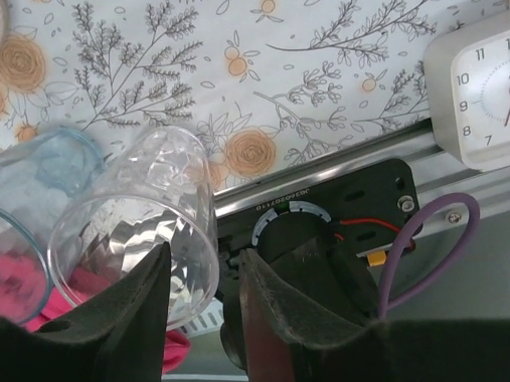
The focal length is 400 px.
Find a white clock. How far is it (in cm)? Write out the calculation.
Location: (489, 80)
Edges: (476, 23), (476, 169)
Size in pixels = 169 − 23 = 146 px
True size ≈ 9.2 cm
Depth = focal length × true size ÷ size in pixels = 400 × 9.2 ÷ 146 = 25.2 cm
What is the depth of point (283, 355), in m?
0.062
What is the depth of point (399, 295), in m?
0.355
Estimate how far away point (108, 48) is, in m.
0.275
